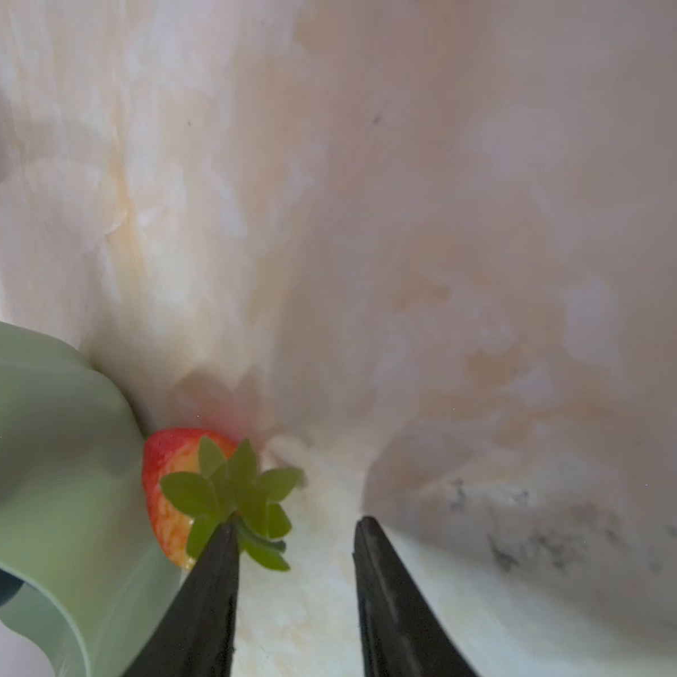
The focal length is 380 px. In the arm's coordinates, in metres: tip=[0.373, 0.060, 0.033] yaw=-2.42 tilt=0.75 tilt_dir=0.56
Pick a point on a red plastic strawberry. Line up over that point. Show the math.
Red plastic strawberry: at (203, 484)
Going straight down, the gripper lands at: (337, 494)
Gap right in the picture: about -0.028 m
Gap up in the picture: about 0.002 m
Picture right, in the arm's axes = (cos(yaw), sin(yaw)) = (cos(-2.42), sin(-2.42)) = (-0.751, -0.661)
Picture up, in the arm's axes = (-sin(yaw), cos(yaw)) = (0.661, -0.751)
Move = gap right * picture right + gap up * picture up = -0.028 * (-0.751, -0.661) + 0.002 * (0.661, -0.751) = (0.022, 0.017) m
Goal = tip + move = (0.373, 0.060) + (0.022, 0.017) = (0.395, 0.077) m
Distance to move = sqrt(0.022^2 + 0.017^2) = 0.028 m
Lined up before moving (within 0.02 m)? 0.028 >= 0.02, so no
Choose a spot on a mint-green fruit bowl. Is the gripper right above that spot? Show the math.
Mint-green fruit bowl: at (48, 496)
Going straight down, the gripper lands at: (337, 494)
Gap right in the picture: about -0.069 m
Gap up in the picture: about -0.007 m
Picture right, in the arm's axes = (cos(yaw), sin(yaw)) = (cos(-2.42), sin(-2.42)) = (-0.751, -0.661)
Picture up, in the arm's axes = (-sin(yaw), cos(yaw)) = (0.661, -0.751)
Move = gap right * picture right + gap up * picture up = -0.069 * (-0.751, -0.661) + (-0.007) * (0.661, -0.751) = (0.047, 0.051) m
Goal = tip + move = (0.373, 0.060) + (0.047, 0.051) = (0.420, 0.111) m
Distance to move = sqrt(0.047^2 + 0.051^2) = 0.069 m
Lined up (within 0.02 m)? 0.069 >= 0.02, so no
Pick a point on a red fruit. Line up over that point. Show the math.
Red fruit: at (172, 444)
Going straight down, the gripper lands at: (337, 494)
Gap right in the picture: about -0.048 m
Gap up in the picture: about 0.004 m
Picture right, in the arm's axes = (cos(yaw), sin(yaw)) = (cos(-2.42), sin(-2.42)) = (-0.751, -0.661)
Picture up, in the arm's axes = (-sin(yaw), cos(yaw)) = (0.661, -0.751)
Move = gap right * picture right + gap up * picture up = -0.048 * (-0.751, -0.661) + 0.004 * (0.661, -0.751) = (0.039, 0.029) m
Goal = tip + move = (0.373, 0.060) + (0.039, 0.029) = (0.412, 0.089) m
Distance to move = sqrt(0.039^2 + 0.029^2) = 0.049 m
Lined up before moving (within 0.02 m)? 0.049 >= 0.02, so no
